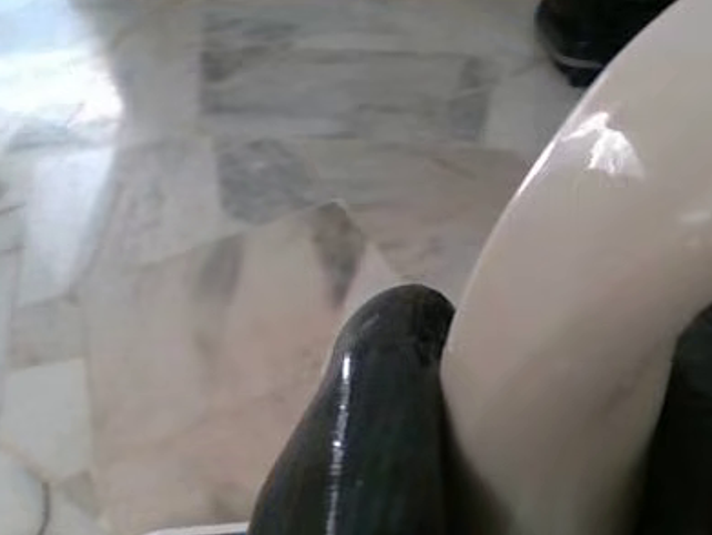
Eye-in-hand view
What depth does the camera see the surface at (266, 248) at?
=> 44.3 in
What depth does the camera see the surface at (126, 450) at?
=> 35.7 in
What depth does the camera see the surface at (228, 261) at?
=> 43.9 in
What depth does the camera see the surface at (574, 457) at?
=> 2.7 in
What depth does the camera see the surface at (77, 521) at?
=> 33.5 in
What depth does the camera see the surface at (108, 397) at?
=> 37.9 in
